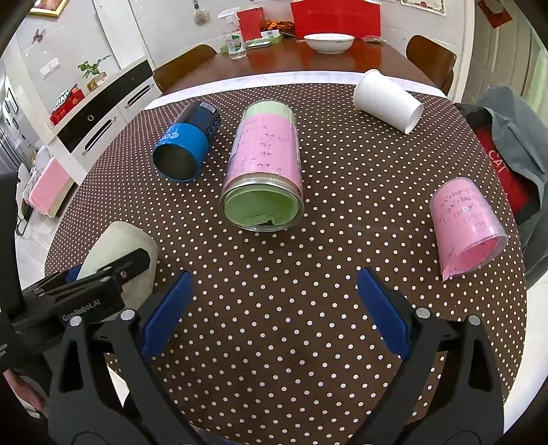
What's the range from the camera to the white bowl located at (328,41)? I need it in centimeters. 47.1 centimeters
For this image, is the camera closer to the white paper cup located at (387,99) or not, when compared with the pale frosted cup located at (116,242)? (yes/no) no
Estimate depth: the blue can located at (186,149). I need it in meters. 0.219 meters
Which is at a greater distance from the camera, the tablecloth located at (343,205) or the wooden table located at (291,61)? the wooden table
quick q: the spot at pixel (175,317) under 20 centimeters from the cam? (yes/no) yes
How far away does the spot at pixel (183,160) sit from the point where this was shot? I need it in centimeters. 23.6 centimeters
